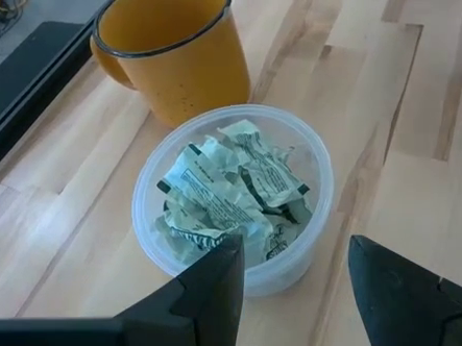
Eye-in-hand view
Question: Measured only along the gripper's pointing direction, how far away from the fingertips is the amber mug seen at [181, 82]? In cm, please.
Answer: 17.2 cm in the pointing direction.

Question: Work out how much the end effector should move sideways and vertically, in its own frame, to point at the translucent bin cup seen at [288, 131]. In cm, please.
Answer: It's 0.1 cm right and 2.2 cm up.

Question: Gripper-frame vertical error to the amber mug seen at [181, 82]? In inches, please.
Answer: Go 1.8 in up.

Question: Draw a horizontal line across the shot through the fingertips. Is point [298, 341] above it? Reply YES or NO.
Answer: NO.

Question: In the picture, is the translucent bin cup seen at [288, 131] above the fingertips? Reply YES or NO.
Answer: YES.

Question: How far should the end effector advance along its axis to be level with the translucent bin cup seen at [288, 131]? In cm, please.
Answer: 9.1 cm forward.

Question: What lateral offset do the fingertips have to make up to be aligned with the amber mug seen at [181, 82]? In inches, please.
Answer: 3.0 in left, roughly.

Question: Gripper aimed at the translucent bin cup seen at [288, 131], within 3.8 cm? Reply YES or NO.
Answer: YES

